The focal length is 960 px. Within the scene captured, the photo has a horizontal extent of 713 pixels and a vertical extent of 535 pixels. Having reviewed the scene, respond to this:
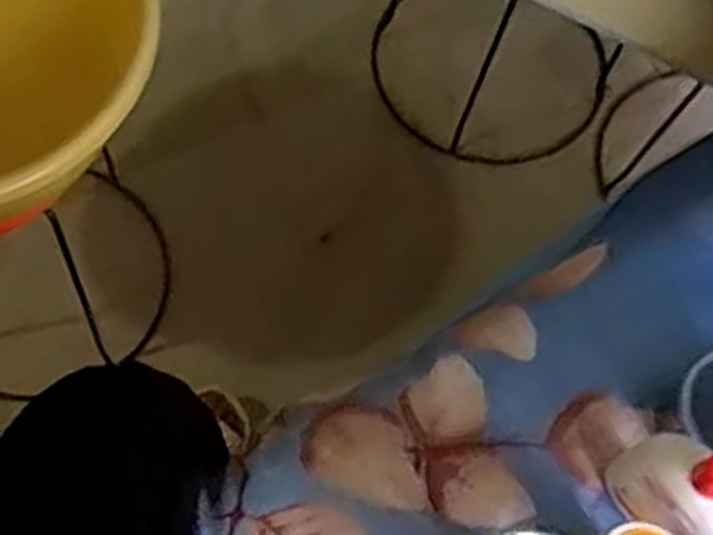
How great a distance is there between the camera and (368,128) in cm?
135.3

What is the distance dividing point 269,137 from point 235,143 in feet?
0.16

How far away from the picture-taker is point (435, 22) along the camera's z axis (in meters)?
1.42

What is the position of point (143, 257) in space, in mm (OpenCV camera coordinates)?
(-300, -14, 1322)

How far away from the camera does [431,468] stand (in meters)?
0.65

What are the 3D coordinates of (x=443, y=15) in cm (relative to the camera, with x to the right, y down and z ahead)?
(11.9, -35.8, 141.8)

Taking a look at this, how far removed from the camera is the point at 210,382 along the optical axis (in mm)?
1233

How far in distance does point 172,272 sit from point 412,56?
0.47 meters

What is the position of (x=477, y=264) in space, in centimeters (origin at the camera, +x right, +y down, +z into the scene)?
(15.3, -0.2, 127.7)

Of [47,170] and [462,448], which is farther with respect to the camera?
[47,170]

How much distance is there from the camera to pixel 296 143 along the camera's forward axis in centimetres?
136.1

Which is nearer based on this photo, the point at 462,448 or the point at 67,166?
the point at 462,448

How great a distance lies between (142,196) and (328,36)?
1.157 feet

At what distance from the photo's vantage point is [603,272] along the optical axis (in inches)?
28.81

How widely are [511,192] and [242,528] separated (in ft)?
2.53

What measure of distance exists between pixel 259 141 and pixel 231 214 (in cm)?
11.2

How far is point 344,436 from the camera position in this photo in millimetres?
662

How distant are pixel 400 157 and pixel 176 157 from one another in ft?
1.03

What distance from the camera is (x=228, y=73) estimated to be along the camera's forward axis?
4.604 feet

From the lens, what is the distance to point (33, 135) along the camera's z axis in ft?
2.96
